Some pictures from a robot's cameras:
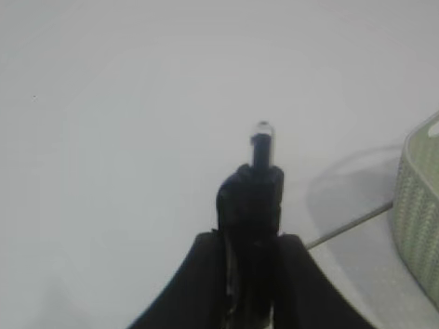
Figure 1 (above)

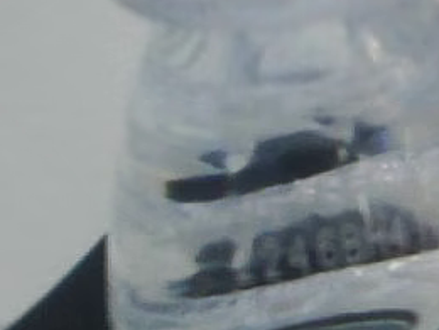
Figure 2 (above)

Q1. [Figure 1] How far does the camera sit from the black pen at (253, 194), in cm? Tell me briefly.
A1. The z-distance from the camera to the black pen at (253, 194) is 10.5 centimetres.

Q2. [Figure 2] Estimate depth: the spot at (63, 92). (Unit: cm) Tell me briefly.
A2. The distance from the camera to the spot at (63, 92) is 65.0 centimetres.

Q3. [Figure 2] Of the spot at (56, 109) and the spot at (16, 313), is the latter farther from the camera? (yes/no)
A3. No.

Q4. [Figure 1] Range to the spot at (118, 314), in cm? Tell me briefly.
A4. The camera is separated from the spot at (118, 314) by 31.1 centimetres.

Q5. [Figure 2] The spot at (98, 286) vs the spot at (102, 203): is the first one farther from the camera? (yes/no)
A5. No.

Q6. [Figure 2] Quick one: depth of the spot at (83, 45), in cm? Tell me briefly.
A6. Seen from the camera, the spot at (83, 45) lies at a depth of 68.5 centimetres.

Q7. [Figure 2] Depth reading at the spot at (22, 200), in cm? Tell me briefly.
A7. The spot at (22, 200) appears at a camera distance of 58.0 centimetres.

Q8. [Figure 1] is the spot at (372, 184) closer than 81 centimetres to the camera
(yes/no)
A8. Yes.

